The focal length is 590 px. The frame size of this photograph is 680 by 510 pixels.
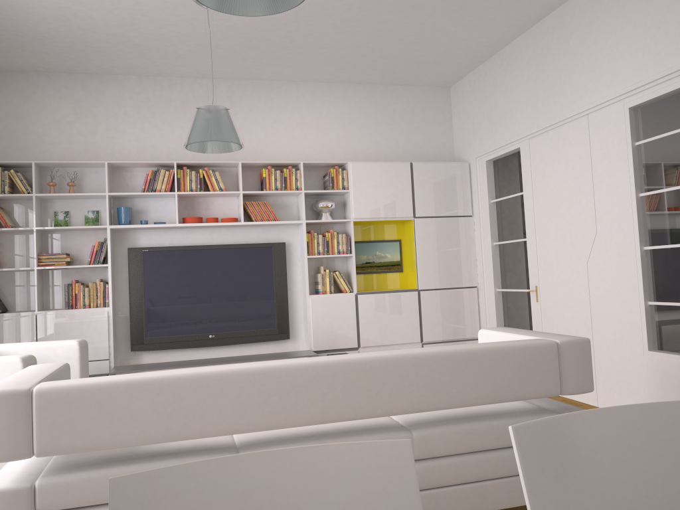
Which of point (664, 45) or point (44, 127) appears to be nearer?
point (664, 45)

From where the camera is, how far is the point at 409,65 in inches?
257

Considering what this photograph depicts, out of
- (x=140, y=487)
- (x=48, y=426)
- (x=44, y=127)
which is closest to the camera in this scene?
(x=140, y=487)

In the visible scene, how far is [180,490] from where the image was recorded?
35.2 inches

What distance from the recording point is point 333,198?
6808 millimetres

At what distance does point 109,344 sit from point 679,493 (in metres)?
5.58

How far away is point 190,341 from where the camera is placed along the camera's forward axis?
20.4ft

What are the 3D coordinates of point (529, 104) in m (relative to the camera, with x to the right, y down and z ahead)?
(1.85, -1.35, 5.75)

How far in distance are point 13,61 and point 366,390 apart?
17.5 ft

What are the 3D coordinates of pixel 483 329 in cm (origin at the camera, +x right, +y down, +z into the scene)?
(85, 51, 347)

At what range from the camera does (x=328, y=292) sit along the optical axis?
21.2 feet

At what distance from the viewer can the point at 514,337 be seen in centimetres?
314

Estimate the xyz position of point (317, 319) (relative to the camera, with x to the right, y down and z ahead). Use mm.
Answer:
(-247, 831, 6351)

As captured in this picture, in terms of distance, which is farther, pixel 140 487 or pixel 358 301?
pixel 358 301

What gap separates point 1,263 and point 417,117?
487 cm

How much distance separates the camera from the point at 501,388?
2.67 meters

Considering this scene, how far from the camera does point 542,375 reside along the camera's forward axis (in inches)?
107

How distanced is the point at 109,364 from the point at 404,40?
432 centimetres

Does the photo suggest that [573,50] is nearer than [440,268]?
Yes

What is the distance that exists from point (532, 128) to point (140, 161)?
155 inches

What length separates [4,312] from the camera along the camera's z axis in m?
5.83

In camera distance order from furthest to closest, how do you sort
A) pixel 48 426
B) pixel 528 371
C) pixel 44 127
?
pixel 44 127 > pixel 528 371 > pixel 48 426

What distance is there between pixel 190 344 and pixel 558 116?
4.28 metres
